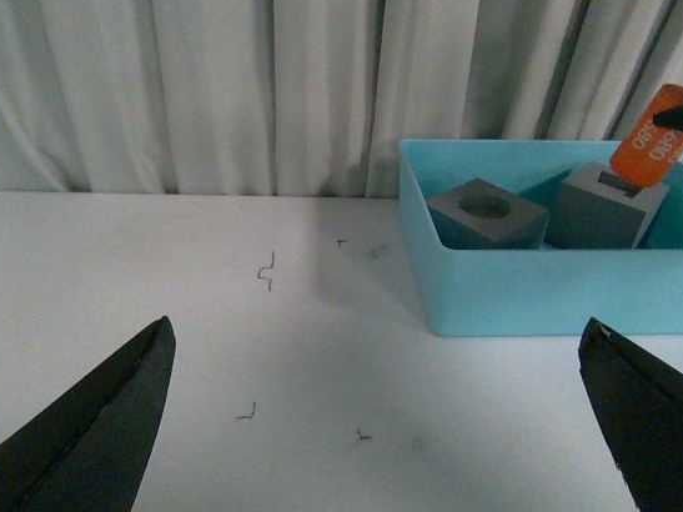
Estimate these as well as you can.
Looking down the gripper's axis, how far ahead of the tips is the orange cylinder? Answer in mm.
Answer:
242 mm from the fingertips.
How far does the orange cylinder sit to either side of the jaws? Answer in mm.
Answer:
Close to 220 mm to the right.
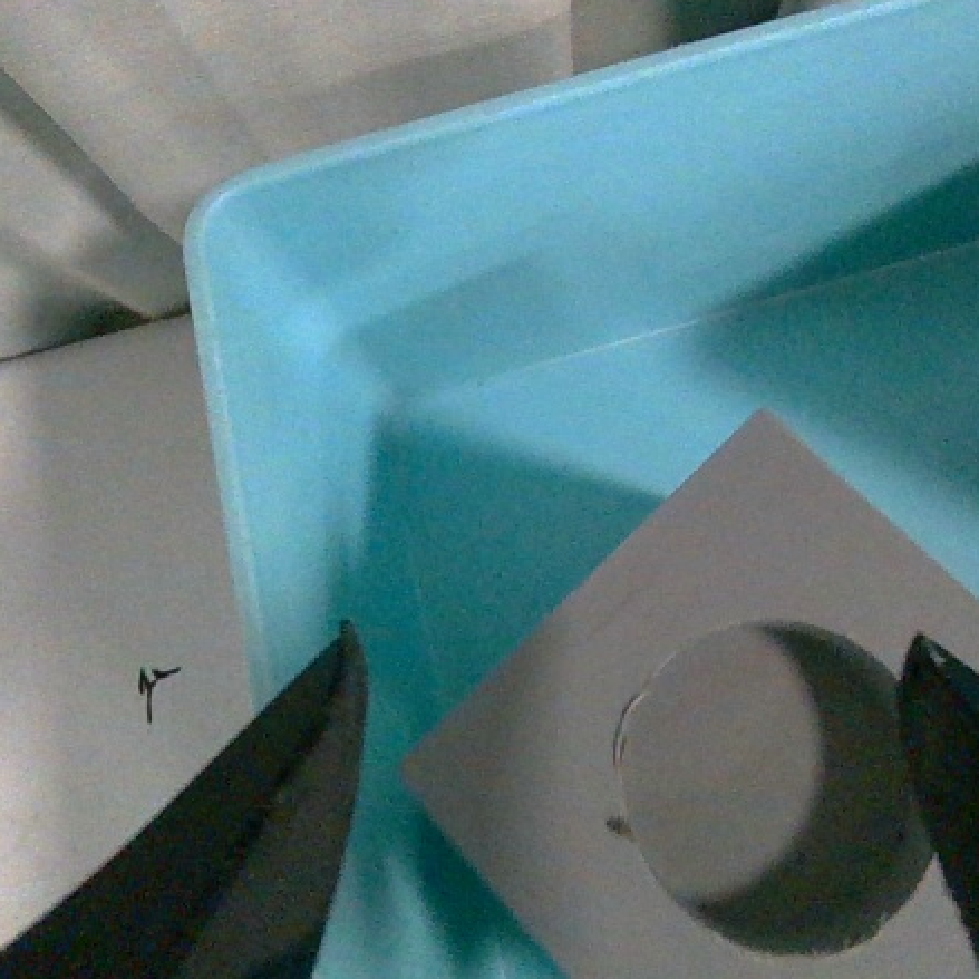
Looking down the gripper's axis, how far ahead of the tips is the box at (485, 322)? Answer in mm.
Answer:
141 mm from the fingertips.
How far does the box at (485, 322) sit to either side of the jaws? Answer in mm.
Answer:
Close to 21 mm to the left.
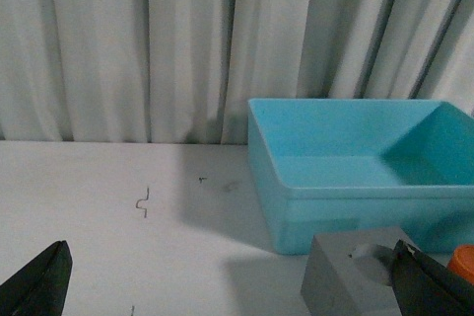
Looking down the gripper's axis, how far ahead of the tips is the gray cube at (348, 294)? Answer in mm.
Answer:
140 mm from the fingertips.
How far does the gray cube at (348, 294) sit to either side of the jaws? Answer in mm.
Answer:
Close to 120 mm to the right.
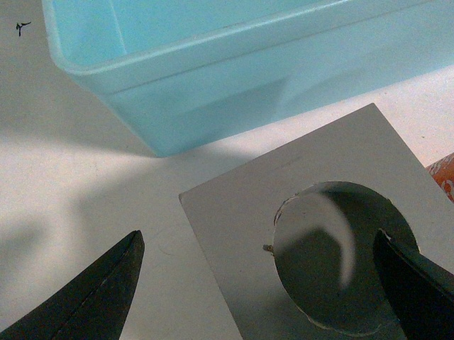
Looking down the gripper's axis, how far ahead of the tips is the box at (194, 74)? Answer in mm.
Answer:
44 mm from the fingertips.
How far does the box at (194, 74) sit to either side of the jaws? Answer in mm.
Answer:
Close to 22 mm to the left.
